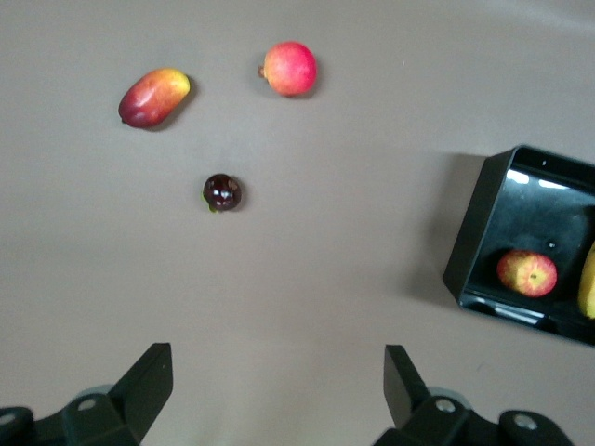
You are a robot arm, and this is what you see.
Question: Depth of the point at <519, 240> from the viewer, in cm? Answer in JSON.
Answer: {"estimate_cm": 58.9}

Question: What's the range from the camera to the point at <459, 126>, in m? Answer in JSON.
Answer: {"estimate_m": 0.571}

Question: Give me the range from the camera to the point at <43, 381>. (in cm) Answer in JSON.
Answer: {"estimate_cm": 68.1}

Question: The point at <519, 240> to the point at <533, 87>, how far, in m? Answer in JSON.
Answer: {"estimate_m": 0.241}

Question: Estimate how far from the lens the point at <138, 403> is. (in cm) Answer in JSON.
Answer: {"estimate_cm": 12.1}

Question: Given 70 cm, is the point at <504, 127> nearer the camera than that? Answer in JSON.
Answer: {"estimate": true}

